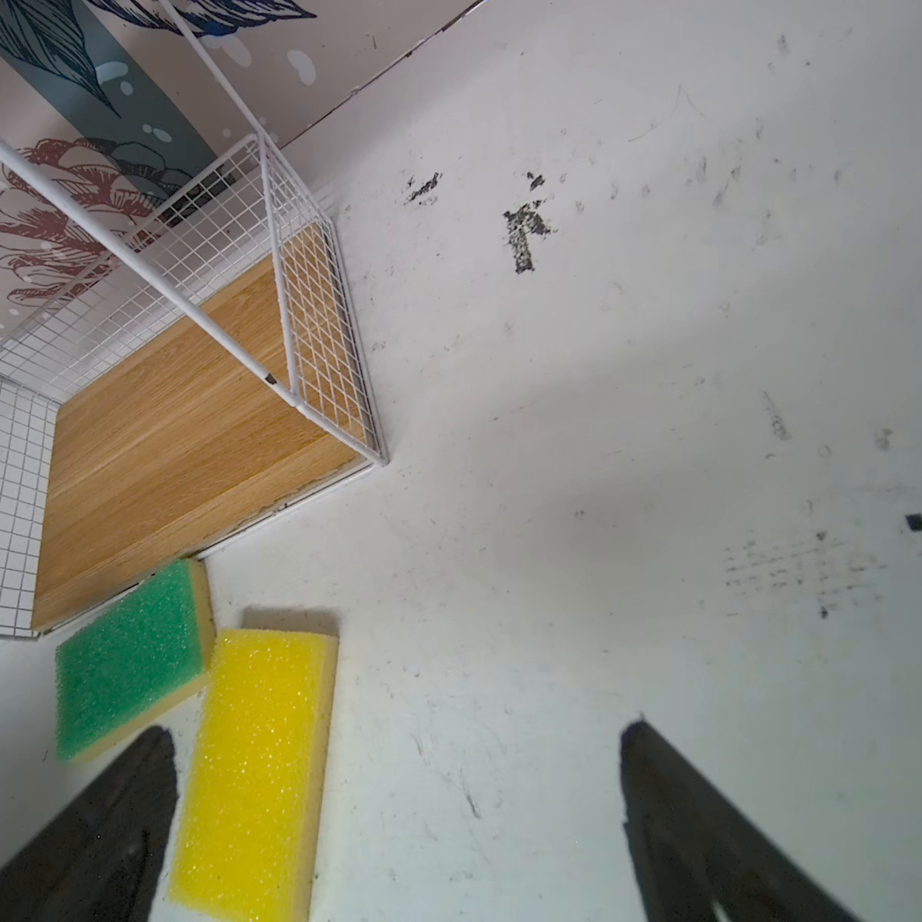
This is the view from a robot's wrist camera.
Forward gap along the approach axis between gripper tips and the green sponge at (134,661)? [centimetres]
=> 16.2
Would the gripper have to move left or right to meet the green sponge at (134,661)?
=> left
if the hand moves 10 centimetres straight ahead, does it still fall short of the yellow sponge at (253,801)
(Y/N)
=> N
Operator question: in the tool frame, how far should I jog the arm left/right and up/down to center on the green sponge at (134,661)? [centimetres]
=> left 15.2; down 15.3
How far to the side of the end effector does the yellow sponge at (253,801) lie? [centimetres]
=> left 6.5
